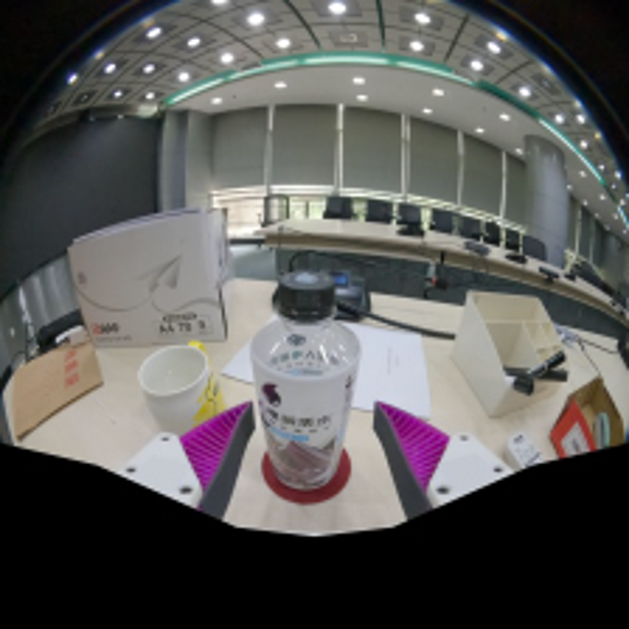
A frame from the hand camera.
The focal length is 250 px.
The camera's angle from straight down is 63 degrees.
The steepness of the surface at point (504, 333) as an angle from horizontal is 87 degrees.
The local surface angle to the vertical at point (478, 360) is 1 degree.
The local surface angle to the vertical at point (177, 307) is 4 degrees.
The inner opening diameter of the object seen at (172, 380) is 3.0 inches.
